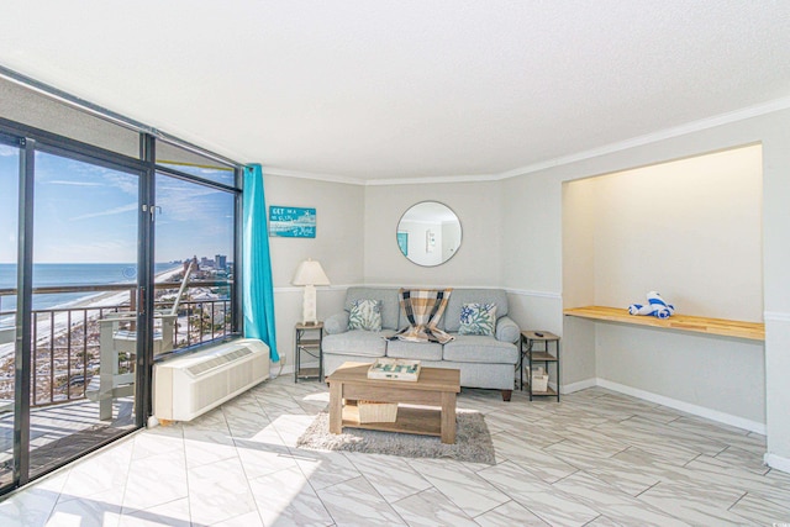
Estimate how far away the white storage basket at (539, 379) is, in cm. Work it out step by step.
Endpoints: (541, 366), (540, 392)
Real size: about 25.4 cm
Size in pixels = sqrt((541 - 540)^2 + (392 - 366)^2) = 26 px
Focal length: about 390 px
Distance = focal length * real size / size in pixels = 390 * 25.4 / 26 = 381.0 cm
